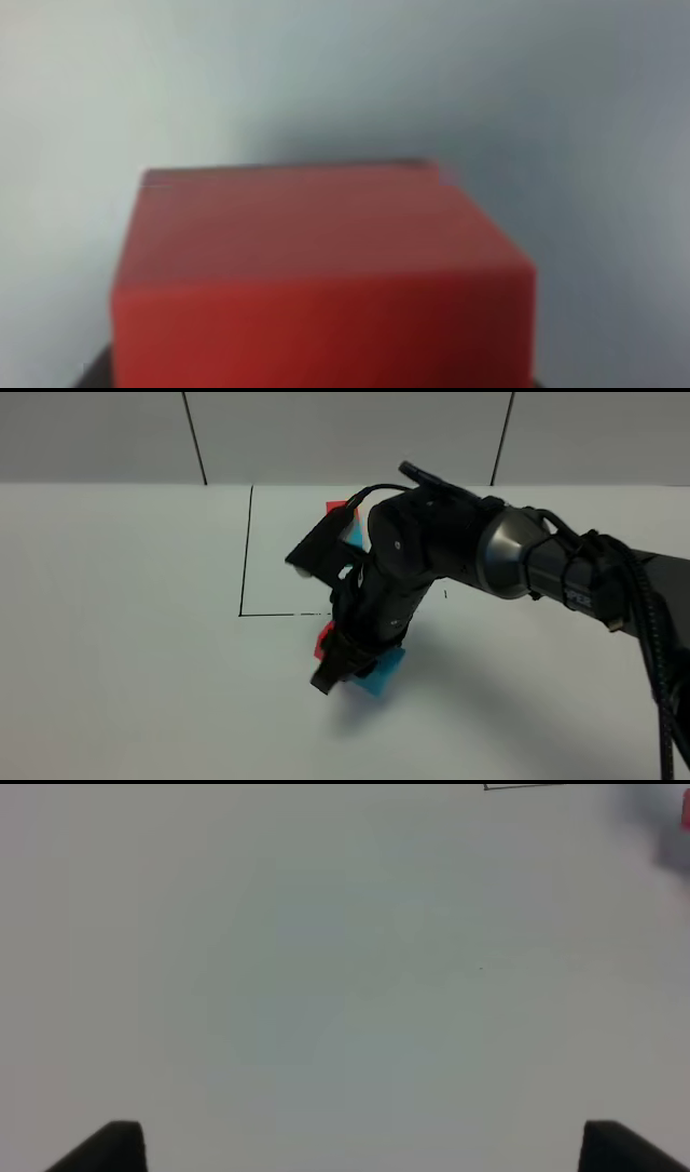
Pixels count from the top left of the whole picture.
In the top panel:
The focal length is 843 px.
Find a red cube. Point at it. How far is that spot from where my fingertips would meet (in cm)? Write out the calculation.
Where the fingertips would meet: at (281, 375), depth ≈ 12.0 cm
Red cube: at (319, 337), depth ≈ 9.6 cm
Forward = object depth - fingertip depth = 9.6 - 12.0 = -2.4 cm
Right of the fingertips ≈ 0.4 cm
Down from the fingertips ≈ -1.0 cm
Total distance = √(forward² + right² + down²) = √((-2.4)² + 0.4² + (-1.0)²) = 2.6 cm
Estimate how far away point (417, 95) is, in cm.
17.5
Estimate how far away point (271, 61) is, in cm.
17.2
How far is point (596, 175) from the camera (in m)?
0.180
